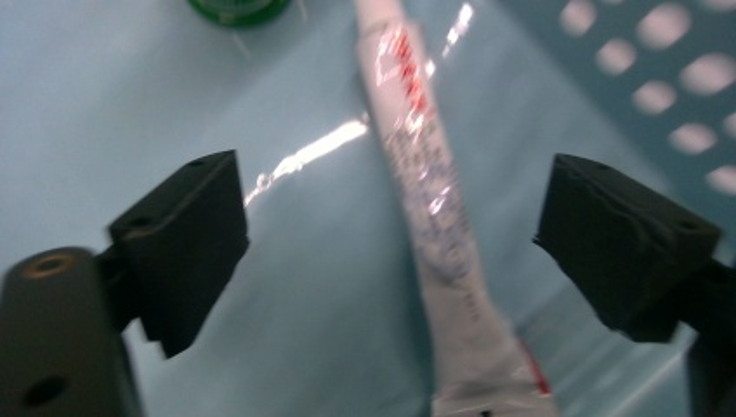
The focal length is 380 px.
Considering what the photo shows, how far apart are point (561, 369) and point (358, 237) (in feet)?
0.254

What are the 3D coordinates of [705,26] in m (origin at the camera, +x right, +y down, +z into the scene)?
(0.069, -0.037, 0.077)

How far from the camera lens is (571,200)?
0.273 ft

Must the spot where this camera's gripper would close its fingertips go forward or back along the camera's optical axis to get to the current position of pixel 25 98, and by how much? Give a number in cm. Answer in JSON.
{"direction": "forward", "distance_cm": 1.8}

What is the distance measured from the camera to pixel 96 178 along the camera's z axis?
0.410 ft

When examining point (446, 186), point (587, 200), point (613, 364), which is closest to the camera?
point (587, 200)

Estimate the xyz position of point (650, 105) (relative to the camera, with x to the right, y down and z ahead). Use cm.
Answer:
(7.6, -2.8, 10.1)

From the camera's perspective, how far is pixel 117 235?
6.3cm

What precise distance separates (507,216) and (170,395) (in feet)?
0.410

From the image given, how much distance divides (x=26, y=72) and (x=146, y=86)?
0.042m

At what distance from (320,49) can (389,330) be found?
0.094 meters

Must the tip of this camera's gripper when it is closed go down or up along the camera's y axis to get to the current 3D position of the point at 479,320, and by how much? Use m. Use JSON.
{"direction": "down", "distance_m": 0.035}

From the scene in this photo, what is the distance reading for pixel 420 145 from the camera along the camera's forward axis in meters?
0.098

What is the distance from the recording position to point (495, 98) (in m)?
0.120

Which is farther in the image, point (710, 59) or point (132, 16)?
point (132, 16)

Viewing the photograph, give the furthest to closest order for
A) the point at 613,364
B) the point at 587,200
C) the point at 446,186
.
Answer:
the point at 613,364 > the point at 446,186 > the point at 587,200

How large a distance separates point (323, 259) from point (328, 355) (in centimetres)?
3.1

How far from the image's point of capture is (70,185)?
4.94 inches

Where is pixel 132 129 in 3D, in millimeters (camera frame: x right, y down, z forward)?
(-78, -26, 125)

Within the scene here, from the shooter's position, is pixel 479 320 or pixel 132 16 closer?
pixel 479 320

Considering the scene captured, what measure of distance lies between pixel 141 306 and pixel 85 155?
87 mm

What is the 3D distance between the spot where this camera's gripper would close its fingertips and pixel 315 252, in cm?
3.3

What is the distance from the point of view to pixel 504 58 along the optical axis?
12.0 centimetres

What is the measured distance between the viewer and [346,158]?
12.2cm

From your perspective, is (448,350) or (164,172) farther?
(164,172)

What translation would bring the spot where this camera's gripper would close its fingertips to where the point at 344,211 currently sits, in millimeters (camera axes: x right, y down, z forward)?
(-12, 5, 14)

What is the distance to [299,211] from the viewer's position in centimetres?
12.2
